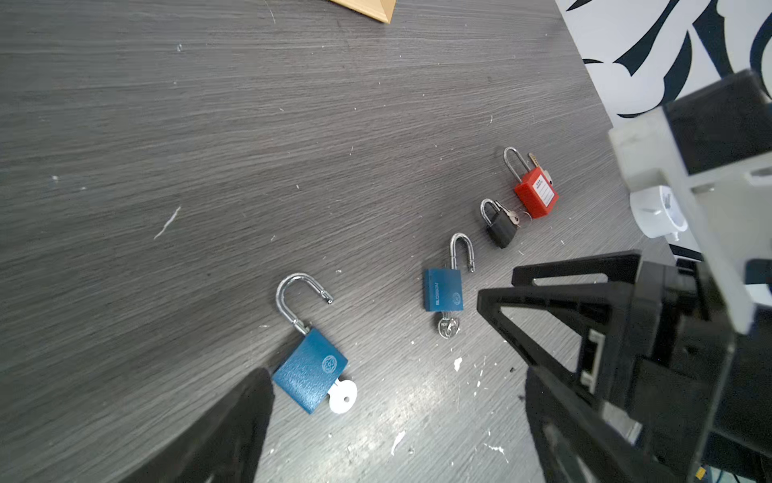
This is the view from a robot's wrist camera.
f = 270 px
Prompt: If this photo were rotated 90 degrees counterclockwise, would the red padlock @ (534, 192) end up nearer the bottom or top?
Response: Top.

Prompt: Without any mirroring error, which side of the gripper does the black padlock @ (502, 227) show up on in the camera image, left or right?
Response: Right.

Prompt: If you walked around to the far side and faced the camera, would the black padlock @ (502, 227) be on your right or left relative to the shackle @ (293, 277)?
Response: Left.

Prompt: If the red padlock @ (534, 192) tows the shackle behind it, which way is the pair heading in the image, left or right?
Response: Right.

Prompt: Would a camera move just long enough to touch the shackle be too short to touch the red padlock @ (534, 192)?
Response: Yes.

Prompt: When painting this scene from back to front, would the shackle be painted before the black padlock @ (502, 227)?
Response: No.

